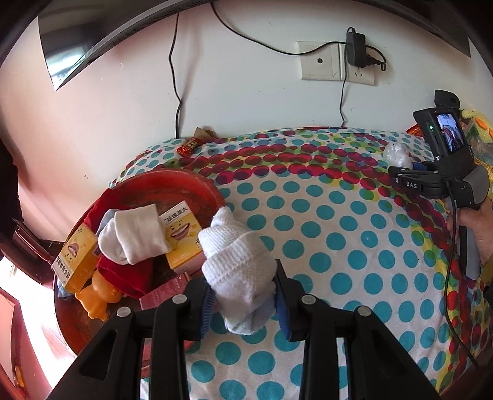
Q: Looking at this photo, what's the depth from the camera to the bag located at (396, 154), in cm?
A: 22.5 cm
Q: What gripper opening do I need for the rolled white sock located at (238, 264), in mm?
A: 37 mm
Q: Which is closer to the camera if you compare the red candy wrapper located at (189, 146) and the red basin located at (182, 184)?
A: the red basin
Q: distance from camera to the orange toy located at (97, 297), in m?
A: 0.159 m
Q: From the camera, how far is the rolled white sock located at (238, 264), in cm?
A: 8.9 cm
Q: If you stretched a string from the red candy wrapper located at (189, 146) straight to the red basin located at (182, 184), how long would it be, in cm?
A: 12.2 cm
